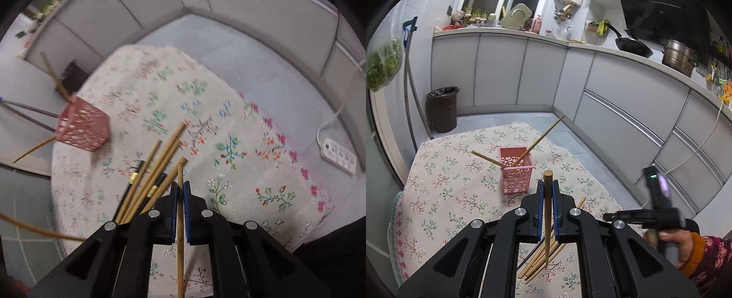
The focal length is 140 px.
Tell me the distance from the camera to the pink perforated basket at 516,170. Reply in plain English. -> Roughly 304 millimetres from the viewpoint.
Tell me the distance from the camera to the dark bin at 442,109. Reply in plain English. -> It's 742 millimetres away.
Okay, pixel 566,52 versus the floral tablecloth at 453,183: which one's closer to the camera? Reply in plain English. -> The floral tablecloth at 453,183, by the look of it.
